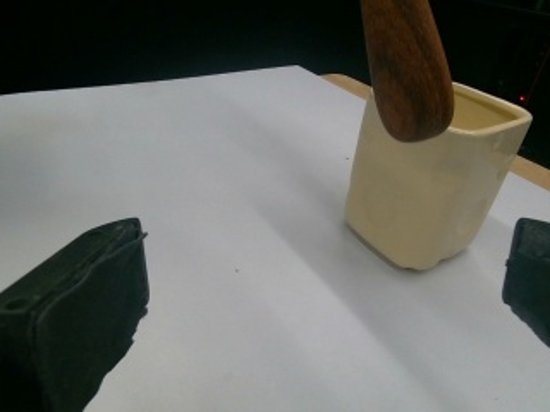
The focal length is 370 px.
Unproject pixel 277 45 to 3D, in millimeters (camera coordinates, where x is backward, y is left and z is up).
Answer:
(-783, -6, 337)

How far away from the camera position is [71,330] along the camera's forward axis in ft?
0.209

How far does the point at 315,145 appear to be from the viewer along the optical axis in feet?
1.345

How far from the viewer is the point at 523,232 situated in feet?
0.243

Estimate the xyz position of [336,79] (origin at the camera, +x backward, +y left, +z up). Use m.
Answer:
(-0.636, -0.105, 0.217)

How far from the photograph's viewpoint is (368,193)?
0.254 metres

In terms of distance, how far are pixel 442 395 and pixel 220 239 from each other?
171 mm

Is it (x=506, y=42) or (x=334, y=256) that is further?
(x=506, y=42)

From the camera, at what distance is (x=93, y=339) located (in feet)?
0.228

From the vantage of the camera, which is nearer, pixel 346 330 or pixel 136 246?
pixel 136 246

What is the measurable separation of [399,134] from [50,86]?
0.571m

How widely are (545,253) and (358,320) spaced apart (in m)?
0.166

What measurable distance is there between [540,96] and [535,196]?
1573 mm

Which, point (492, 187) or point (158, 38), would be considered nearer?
point (492, 187)

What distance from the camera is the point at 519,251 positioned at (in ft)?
0.243

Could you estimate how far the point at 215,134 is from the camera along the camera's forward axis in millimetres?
413

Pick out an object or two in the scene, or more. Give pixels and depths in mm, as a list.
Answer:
- cream square cup (428,184): 212 mm

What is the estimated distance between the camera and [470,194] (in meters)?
0.219
